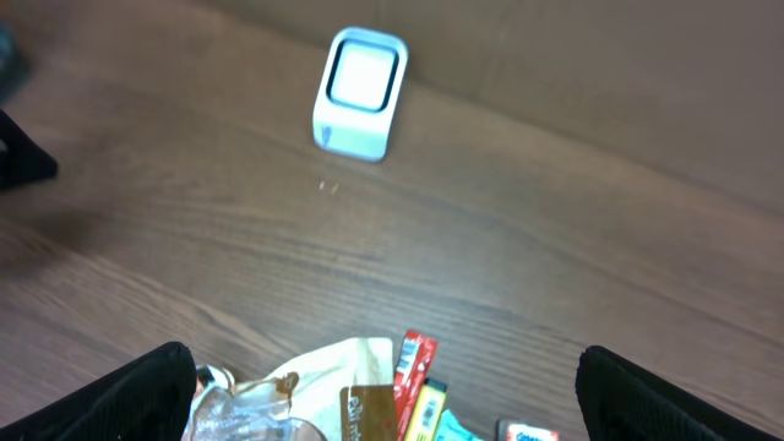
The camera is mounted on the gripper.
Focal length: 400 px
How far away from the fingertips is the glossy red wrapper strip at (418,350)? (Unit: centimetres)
roughly 32.5 cm
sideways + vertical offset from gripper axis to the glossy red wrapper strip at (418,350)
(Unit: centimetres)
right 2.9 cm, down 21.8 cm
